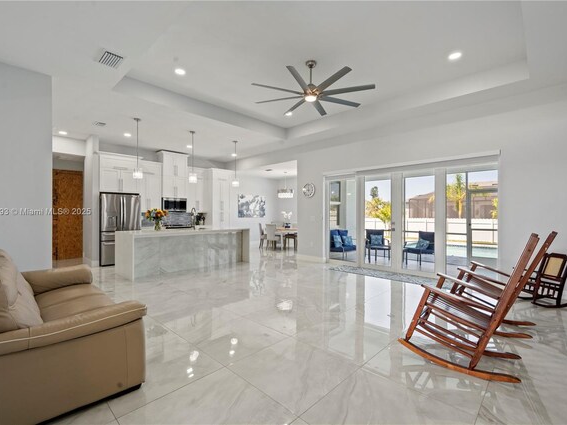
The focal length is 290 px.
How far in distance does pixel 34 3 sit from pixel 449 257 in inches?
263

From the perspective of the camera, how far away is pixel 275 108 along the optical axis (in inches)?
221

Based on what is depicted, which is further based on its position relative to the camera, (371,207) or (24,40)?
(371,207)

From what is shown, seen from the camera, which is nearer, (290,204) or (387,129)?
(387,129)

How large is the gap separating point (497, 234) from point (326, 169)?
143 inches

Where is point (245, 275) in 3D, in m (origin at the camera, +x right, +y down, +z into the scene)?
(-0.73, 1.21, 5.52)

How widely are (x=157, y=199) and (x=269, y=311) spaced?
5584 mm

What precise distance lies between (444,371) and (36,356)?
106 inches

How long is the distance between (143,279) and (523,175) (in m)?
6.50

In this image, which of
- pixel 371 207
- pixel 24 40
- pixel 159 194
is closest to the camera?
pixel 24 40

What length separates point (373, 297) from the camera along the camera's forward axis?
414 centimetres

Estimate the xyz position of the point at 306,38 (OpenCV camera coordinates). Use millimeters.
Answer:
(274, -2067, 3402)

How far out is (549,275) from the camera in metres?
3.89

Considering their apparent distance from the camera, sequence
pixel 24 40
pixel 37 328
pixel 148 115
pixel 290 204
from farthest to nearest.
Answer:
pixel 290 204, pixel 148 115, pixel 24 40, pixel 37 328

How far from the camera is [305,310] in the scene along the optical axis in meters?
3.56

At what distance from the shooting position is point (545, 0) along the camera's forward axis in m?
2.44

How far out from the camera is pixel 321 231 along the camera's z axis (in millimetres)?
7095

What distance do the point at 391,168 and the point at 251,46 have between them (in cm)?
378

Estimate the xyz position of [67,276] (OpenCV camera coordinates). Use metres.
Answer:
(-2.24, 0.66, 2.96)

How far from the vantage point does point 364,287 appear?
4697mm

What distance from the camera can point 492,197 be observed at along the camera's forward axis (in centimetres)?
495

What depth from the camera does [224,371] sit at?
7.10 ft

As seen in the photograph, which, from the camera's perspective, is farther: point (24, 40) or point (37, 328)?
point (24, 40)
